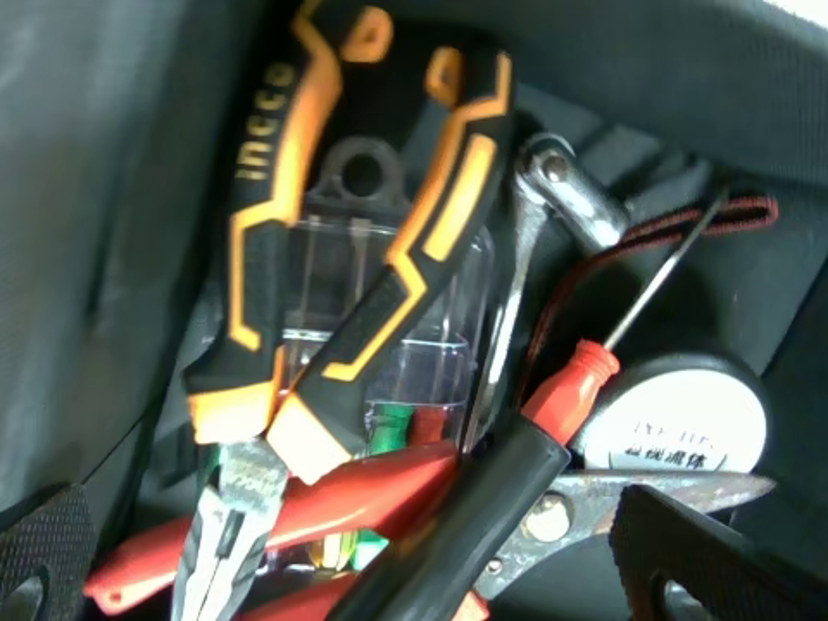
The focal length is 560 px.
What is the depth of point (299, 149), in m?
0.110
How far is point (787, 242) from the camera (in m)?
0.165
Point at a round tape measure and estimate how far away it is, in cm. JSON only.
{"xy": [687, 423], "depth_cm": 13.5}
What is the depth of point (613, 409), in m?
0.135
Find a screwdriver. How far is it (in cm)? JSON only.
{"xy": [573, 380], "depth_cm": 13.1}
